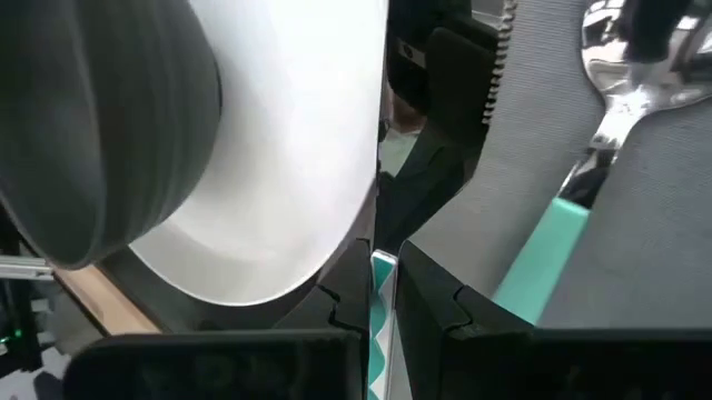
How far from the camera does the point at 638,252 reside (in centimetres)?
10.1

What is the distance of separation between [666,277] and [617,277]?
0.011 meters

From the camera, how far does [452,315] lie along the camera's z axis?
0.063 meters

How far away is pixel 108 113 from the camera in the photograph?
0.109 metres

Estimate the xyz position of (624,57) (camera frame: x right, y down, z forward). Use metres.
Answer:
(0.068, -0.035, 0.090)

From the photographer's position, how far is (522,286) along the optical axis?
0.117 meters

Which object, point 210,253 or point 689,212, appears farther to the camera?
point 210,253

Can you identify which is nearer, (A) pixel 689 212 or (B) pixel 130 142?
(A) pixel 689 212

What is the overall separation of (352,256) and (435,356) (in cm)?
3.5

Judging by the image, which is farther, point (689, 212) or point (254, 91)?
point (254, 91)

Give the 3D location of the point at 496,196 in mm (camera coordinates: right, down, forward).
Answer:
(47, -1, 119)

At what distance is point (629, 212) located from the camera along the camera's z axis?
10.0 centimetres

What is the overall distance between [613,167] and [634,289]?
3.6 cm

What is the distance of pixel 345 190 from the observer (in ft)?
0.496

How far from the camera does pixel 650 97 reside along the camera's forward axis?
90mm

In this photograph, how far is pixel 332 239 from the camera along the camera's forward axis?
157mm

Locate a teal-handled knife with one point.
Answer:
(497,67)

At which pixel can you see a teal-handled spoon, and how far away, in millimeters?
[624, 107], 94 millimeters

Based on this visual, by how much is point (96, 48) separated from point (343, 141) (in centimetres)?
8.5
